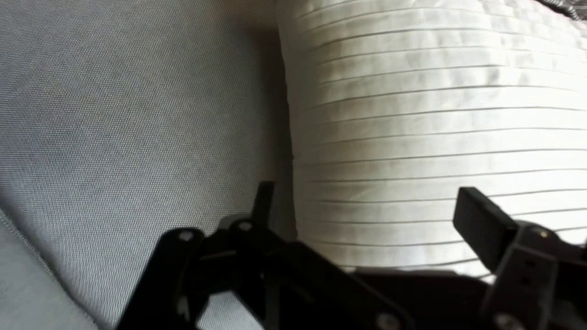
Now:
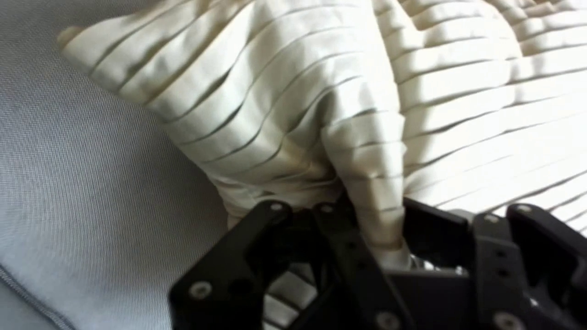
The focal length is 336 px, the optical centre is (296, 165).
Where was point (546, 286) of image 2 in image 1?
on the gripper
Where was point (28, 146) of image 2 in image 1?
[128, 119]
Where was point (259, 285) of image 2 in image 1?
on the gripper
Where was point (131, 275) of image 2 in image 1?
hidden
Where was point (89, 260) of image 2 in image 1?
hidden
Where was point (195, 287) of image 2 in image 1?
on the gripper
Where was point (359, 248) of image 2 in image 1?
on the gripper
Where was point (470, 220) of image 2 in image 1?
on the gripper
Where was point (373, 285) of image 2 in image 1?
on the gripper
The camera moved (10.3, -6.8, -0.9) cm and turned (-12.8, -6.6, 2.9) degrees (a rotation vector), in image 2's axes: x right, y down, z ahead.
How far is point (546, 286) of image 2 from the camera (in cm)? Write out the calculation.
Match in image 1: it moves with the camera, so can't triangulate
Depth by eye ≈ 10.0 cm
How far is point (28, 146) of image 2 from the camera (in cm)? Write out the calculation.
Match in image 1: (128, 119)
Lens distortion: small
Corrected for the turn = (128, 119) rotated by (12.8, 6.6, -2.9) degrees = (163, 51)
Shift in x = 163 - 28 = 135 px
Pixels from centre = 163 - 296 = -133 px
Depth = (focal length × move right - pixels from centre × move ahead) / shift = (336 × 10.3 - (-133) × (-0.9)) / 135 = (3460.8 - 119.7) / 135 = 3341.1 / 135 = 24.7 cm
